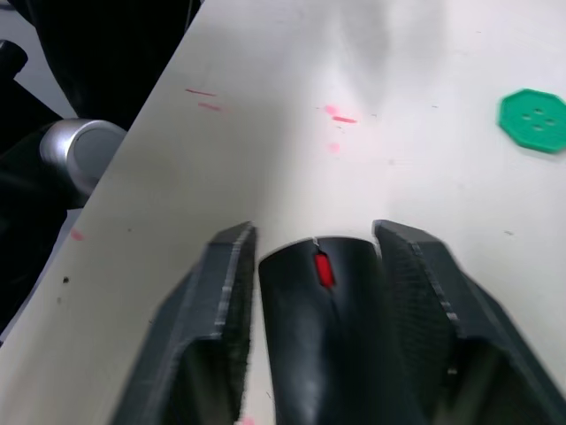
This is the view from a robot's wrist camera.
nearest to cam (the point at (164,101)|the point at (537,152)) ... The point at (537,152)
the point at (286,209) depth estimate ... 0.19 m
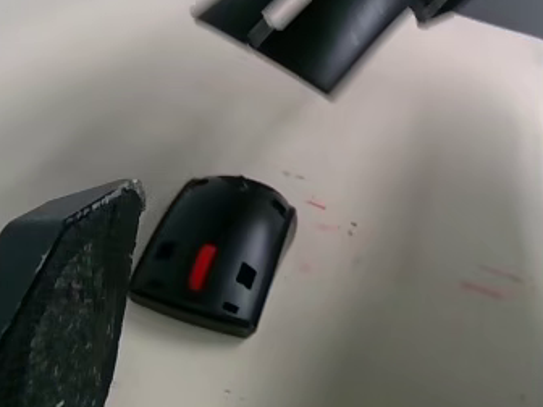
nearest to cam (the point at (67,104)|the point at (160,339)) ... The point at (160,339)
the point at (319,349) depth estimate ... 0.27 m
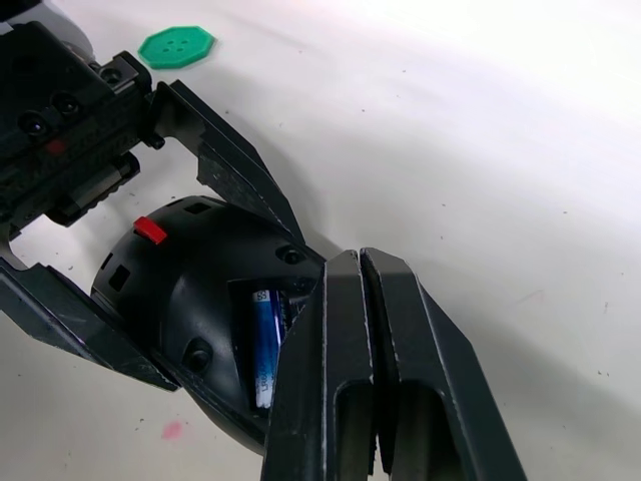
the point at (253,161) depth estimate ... 0.14 m
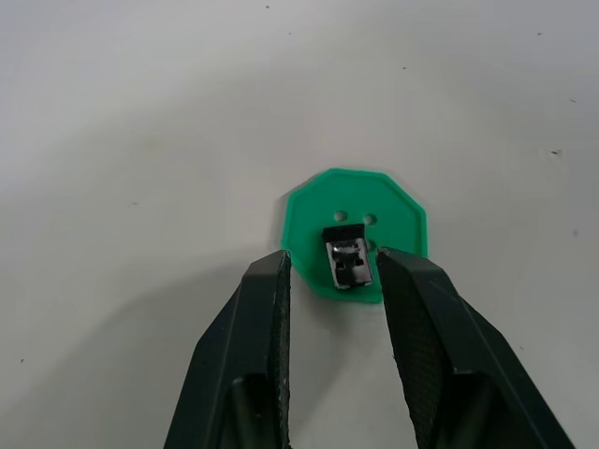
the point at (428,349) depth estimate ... 0.07 m
